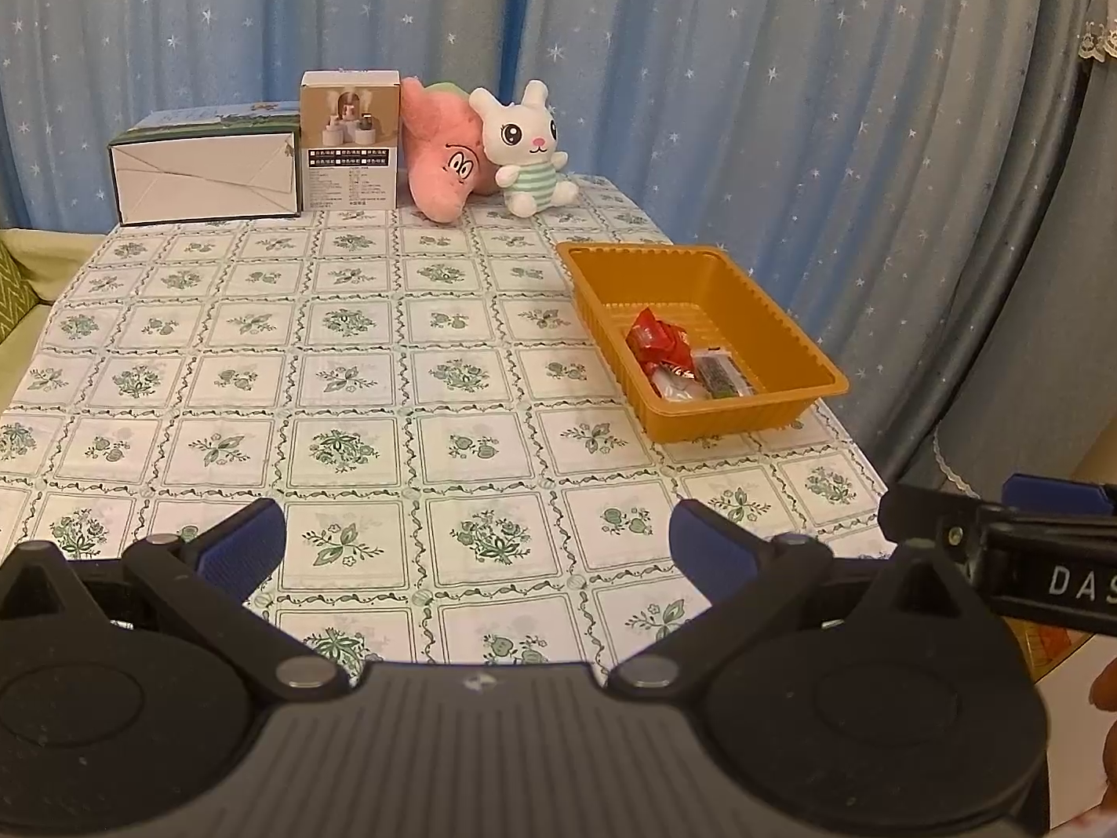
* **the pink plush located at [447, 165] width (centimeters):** 11.0
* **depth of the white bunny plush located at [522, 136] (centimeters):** 74.4
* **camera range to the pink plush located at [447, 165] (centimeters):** 76.8
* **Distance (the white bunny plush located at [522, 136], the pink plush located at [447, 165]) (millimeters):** 108
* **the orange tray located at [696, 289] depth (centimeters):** 65.4
